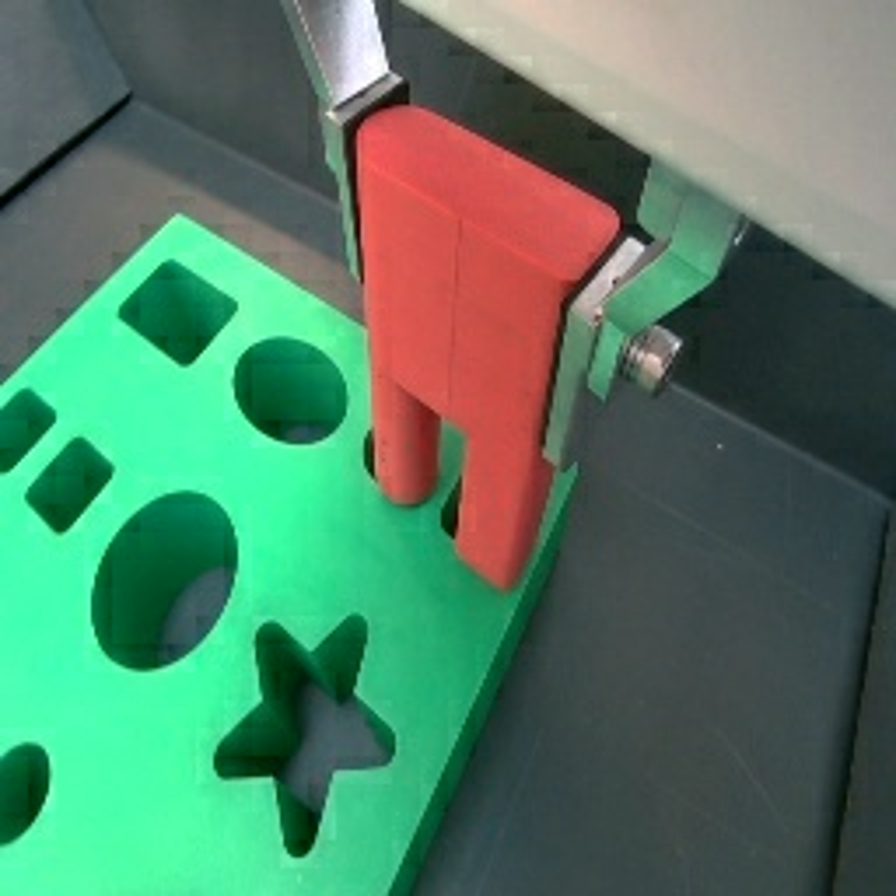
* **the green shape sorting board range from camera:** 0.228 meters
